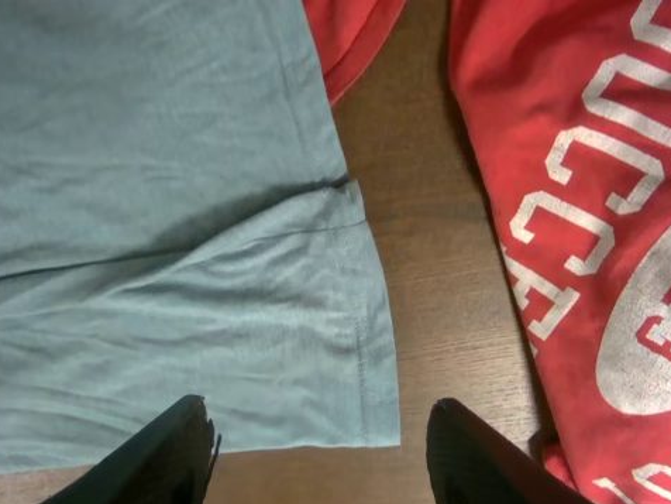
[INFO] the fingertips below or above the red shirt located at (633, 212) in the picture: below
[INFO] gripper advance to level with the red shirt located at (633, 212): 5.3 inches
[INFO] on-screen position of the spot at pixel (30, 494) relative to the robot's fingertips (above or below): below
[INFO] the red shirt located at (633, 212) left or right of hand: right
